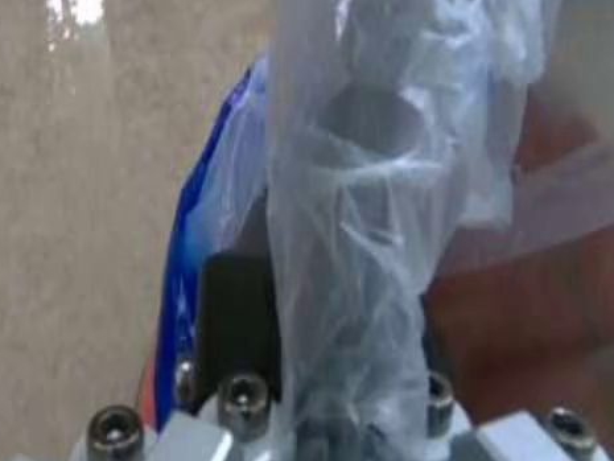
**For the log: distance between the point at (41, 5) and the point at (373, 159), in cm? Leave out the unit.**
41.9

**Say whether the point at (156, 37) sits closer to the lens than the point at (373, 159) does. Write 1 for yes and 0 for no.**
0

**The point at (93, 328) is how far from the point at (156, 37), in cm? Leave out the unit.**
16.9

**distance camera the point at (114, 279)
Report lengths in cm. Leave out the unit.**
40.4

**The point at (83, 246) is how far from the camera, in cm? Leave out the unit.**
40.5

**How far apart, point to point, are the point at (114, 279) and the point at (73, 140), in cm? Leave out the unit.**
7.9

